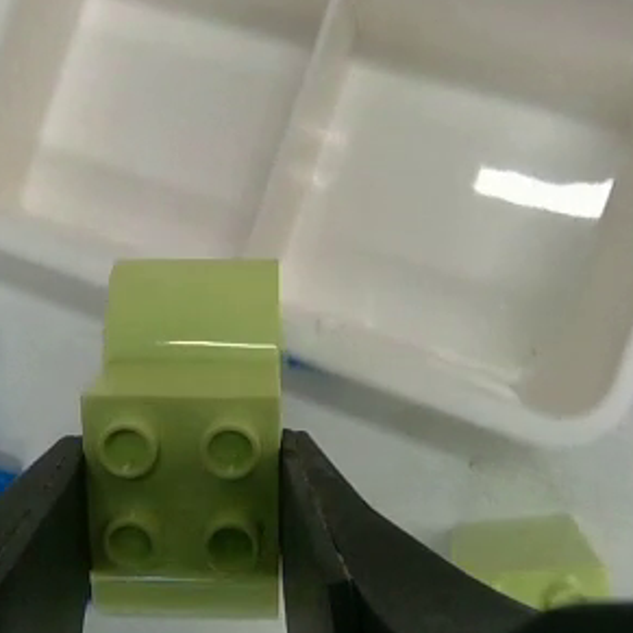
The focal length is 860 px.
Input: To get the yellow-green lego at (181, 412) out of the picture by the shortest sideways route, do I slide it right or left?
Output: Left
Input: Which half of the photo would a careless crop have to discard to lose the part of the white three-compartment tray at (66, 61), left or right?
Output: Left
